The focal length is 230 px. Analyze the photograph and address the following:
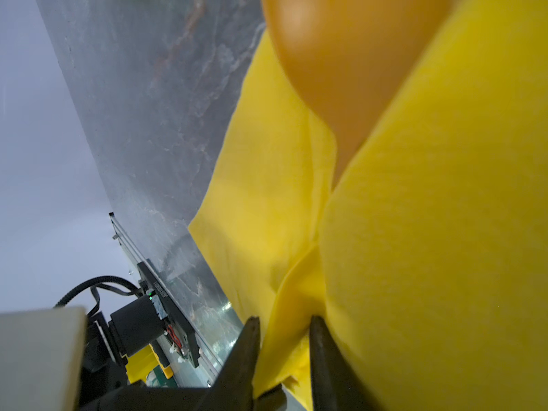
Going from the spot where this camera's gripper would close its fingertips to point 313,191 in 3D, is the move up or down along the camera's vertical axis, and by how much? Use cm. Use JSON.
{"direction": "up", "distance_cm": 5.2}

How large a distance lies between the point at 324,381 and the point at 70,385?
0.195 feet

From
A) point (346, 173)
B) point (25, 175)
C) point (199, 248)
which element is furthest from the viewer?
point (25, 175)

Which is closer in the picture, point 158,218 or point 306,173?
point 306,173

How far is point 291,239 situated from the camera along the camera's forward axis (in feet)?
0.29

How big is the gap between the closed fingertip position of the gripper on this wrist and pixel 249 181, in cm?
5.9

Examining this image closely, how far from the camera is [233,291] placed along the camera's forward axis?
0.15 metres

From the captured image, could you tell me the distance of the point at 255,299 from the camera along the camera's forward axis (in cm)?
12.8

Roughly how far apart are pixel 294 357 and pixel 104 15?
23.8 cm

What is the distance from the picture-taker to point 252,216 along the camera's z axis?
0.340ft

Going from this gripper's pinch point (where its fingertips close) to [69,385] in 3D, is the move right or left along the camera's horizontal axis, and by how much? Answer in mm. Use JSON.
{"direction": "left", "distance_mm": 46}

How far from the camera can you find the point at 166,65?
0.12 meters

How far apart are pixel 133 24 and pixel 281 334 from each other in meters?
0.18

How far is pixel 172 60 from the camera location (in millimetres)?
117

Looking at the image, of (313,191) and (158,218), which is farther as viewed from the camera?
(158,218)

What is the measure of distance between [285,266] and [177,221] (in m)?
0.13

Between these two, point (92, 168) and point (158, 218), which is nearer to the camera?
point (158, 218)

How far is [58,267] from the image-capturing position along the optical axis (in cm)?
55.3

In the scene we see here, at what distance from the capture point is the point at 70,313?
0.06m

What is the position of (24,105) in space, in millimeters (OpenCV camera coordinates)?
(-437, -165, 422)

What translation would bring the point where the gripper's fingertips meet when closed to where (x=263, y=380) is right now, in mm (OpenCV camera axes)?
(-7, 19, 0)

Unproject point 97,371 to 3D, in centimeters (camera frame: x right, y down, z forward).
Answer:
(-9.5, 8.3, 13.1)

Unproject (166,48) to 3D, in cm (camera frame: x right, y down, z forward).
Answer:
(-5.4, -7.4, 11.7)

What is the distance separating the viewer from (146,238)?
1.070 ft

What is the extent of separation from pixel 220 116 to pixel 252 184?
0.108 ft

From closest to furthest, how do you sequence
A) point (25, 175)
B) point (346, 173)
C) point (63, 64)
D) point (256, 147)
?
point (346, 173), point (256, 147), point (63, 64), point (25, 175)

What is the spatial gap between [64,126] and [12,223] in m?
0.21
